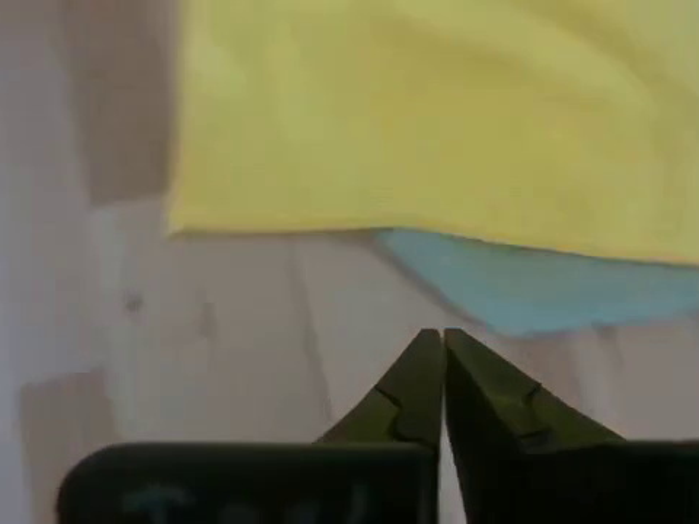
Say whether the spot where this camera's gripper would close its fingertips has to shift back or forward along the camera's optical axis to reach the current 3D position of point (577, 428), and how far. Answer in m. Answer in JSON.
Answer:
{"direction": "back", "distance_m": 0.049}

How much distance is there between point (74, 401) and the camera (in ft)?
0.732

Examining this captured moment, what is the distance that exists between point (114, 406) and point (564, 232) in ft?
0.747

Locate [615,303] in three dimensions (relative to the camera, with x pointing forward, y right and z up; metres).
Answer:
(0.218, 0.130, -0.020)

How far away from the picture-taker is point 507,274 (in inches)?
8.66

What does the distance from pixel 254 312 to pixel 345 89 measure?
0.122 meters

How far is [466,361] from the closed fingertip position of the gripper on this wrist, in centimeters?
2.4

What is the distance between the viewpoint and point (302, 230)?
0.235m

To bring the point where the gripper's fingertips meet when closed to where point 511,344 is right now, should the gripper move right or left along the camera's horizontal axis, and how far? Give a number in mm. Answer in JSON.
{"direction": "right", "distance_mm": 59}

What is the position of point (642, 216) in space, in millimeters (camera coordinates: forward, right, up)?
(228, 151, 24)

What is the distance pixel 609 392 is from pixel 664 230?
8.8cm

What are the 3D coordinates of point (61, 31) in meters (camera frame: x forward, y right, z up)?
(0.246, -0.140, 0.114)

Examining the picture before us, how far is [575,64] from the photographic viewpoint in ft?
0.807

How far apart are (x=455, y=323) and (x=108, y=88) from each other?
206 mm

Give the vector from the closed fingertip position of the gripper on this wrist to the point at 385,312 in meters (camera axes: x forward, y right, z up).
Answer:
(0.123, -0.004, -0.005)

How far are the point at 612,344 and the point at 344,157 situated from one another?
0.166 meters

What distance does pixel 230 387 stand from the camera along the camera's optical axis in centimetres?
22.5

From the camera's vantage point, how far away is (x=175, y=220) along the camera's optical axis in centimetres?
23.5

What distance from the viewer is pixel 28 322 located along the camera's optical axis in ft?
0.745

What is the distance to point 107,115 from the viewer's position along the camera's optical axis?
0.241 meters

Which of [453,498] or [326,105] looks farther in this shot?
[326,105]

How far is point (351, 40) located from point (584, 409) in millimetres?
225

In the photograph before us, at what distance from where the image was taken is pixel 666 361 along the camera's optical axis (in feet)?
0.748
